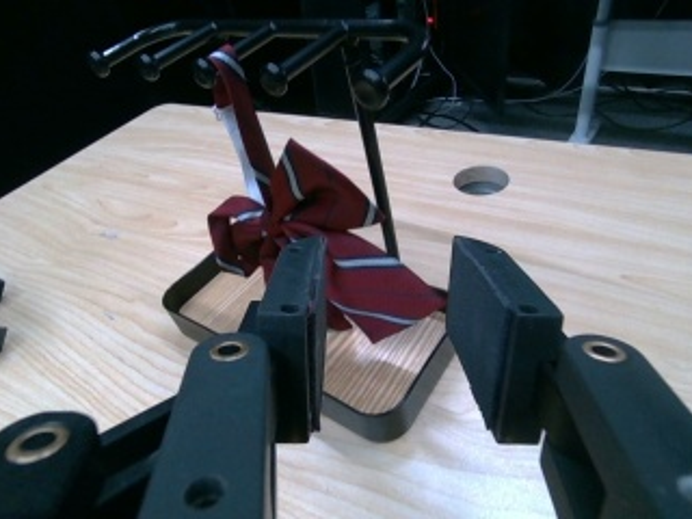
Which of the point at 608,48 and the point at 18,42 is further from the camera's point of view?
the point at 608,48

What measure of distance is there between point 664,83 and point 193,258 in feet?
6.434

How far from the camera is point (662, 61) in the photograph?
1.345 meters

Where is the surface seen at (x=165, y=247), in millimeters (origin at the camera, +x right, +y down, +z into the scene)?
(-169, -11, 440)

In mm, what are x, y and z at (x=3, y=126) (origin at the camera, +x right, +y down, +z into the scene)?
(-649, -252, 888)

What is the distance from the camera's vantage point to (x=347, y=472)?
0.250m

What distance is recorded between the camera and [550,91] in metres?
1.866

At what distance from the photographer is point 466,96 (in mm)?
1927

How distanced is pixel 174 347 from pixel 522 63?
2080 mm

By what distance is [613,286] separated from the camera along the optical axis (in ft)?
1.020

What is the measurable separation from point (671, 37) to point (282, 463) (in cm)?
158.7

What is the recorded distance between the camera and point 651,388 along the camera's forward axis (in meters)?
0.061

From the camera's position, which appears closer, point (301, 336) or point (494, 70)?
point (301, 336)

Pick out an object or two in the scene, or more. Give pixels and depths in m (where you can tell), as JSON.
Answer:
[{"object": "black rack", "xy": [368, 152], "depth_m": 0.249}, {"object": "dark red striped bow tie", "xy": [373, 286]}]

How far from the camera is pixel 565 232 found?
35.8 centimetres

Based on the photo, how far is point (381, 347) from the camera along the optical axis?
0.298 metres

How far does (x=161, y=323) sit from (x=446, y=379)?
0.723 feet
